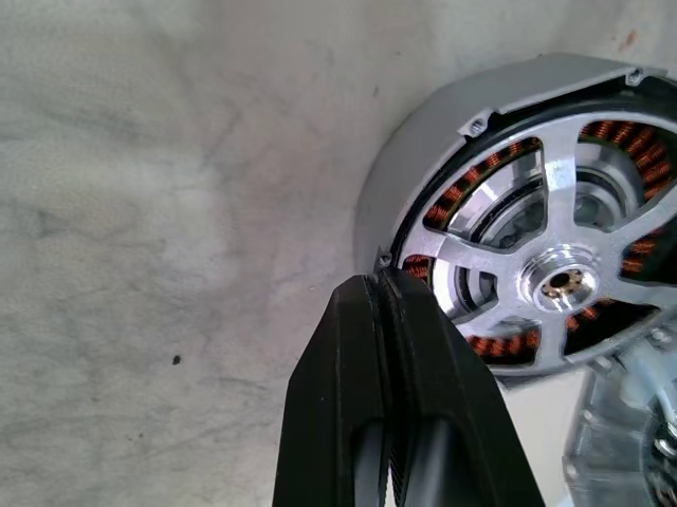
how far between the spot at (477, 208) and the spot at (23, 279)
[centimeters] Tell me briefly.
Measured in 3D, the distance from the spot at (477, 208) to the spot at (23, 279) is 10.7 cm.
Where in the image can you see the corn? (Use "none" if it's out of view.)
none
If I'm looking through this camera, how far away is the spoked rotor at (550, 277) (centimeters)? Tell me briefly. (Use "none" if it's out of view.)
The range from the camera to the spoked rotor at (550, 277) is 10.9 cm.
